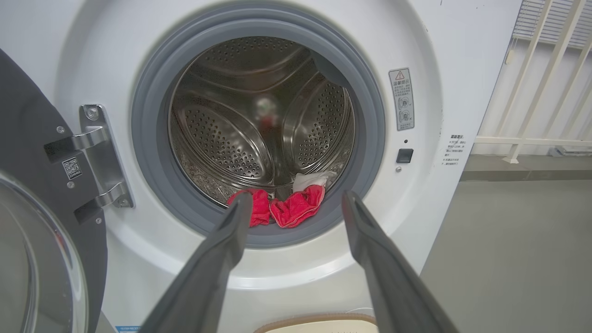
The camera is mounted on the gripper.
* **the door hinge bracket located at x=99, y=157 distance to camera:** 0.266m
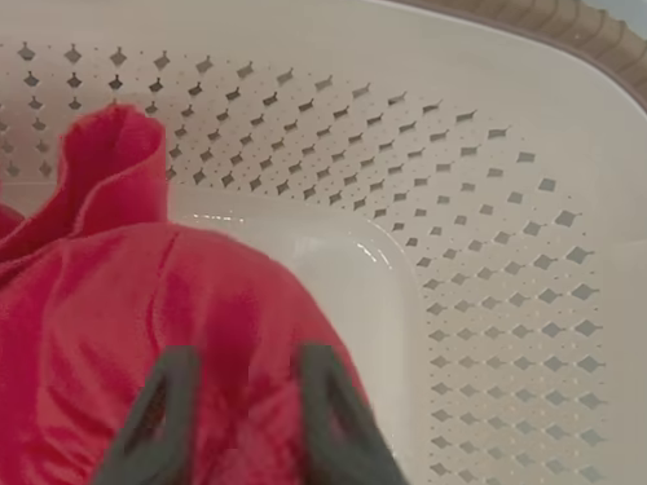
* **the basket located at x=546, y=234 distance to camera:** 0.200m
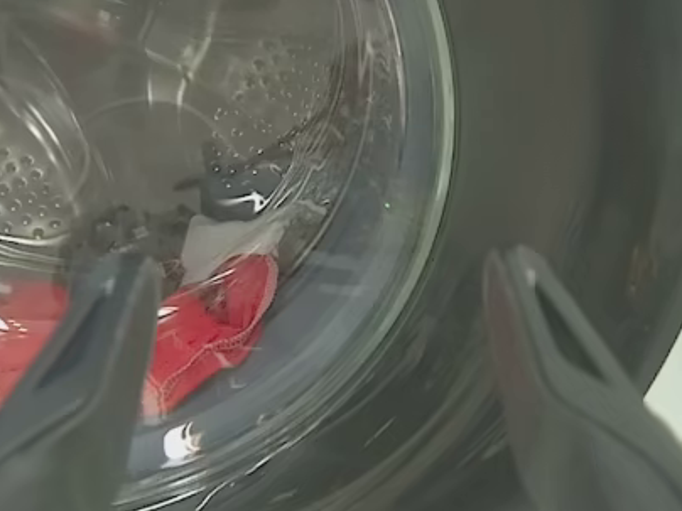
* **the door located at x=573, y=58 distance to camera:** 0.268m
